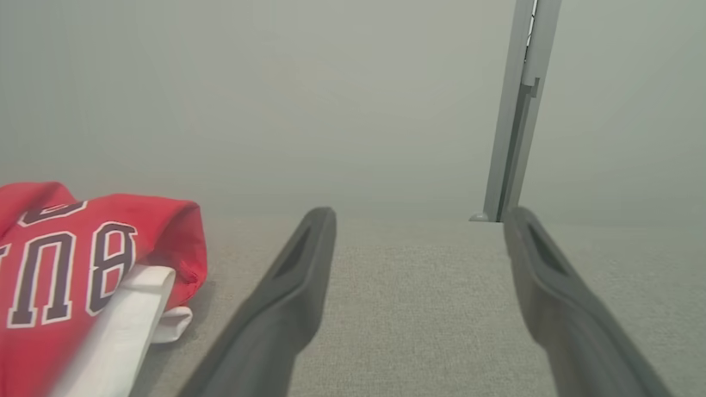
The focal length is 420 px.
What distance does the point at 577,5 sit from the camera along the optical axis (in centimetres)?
61.1

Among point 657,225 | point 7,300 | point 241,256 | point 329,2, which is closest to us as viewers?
point 7,300

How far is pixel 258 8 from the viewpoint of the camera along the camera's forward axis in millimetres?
642

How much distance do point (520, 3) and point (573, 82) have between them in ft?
0.546

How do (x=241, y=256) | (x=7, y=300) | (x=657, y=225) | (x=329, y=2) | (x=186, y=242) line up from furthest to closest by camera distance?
(x=657, y=225) → (x=329, y=2) → (x=241, y=256) → (x=186, y=242) → (x=7, y=300)

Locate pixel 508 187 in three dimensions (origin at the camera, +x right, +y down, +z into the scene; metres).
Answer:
(0.285, -0.020, 0.765)

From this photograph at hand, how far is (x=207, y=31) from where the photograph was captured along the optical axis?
2.172 feet

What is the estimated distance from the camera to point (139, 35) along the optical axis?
66.9cm

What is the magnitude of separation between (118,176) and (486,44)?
2.132ft

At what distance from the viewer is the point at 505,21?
24.66 inches

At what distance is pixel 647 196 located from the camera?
0.748 meters

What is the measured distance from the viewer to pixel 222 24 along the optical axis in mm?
656

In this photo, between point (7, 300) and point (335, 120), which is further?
point (335, 120)

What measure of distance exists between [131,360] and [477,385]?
0.200 metres

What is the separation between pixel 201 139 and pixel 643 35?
755 mm

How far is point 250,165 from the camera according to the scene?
2.496 ft

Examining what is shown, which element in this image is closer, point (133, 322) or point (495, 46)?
point (133, 322)

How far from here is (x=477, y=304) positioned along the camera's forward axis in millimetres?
337

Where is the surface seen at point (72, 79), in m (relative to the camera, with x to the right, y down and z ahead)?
(-0.430, -0.185, 0.707)

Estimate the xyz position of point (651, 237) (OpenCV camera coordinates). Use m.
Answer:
(0.341, 0.047, 0.449)

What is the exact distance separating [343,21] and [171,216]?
1.461ft

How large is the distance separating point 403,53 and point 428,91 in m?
0.074

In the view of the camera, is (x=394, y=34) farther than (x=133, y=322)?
Yes
